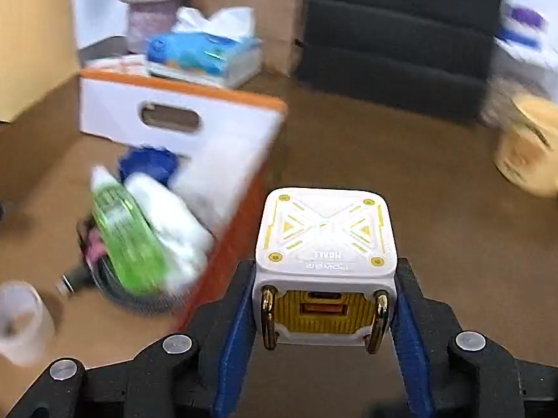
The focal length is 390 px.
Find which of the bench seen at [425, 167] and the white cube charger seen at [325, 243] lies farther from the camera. The bench
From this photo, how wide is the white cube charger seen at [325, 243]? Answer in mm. 36 millimetres
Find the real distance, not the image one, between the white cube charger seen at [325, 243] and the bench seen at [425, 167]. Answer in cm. 31.5 centimetres
